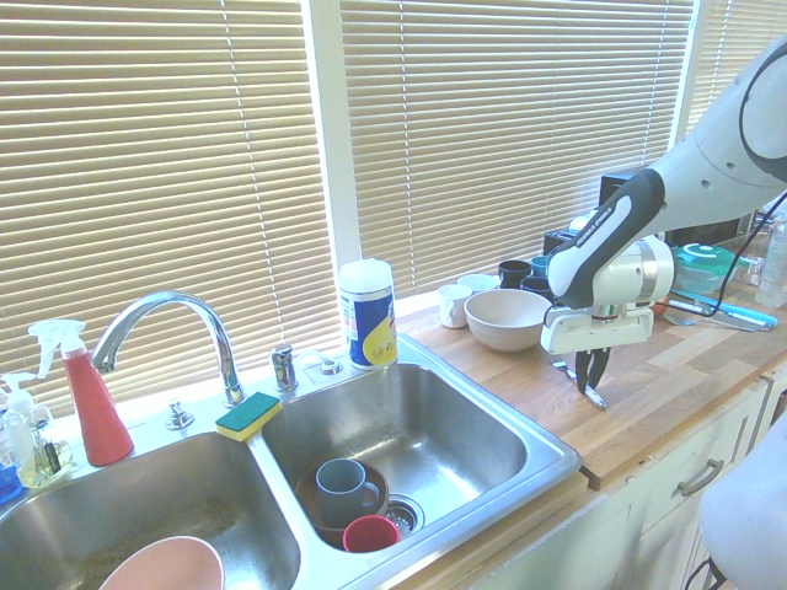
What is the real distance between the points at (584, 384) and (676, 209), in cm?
44.9
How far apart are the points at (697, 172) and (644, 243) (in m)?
0.209
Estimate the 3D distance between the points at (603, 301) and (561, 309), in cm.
13.6
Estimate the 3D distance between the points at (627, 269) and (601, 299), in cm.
5.3
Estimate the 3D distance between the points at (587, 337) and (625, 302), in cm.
15.2
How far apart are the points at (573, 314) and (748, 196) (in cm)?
36.6
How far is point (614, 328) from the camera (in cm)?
84.4
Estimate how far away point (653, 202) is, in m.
0.532
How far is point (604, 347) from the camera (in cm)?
86.5
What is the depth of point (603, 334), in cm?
84.5
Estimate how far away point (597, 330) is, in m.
0.838
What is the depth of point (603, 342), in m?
0.851
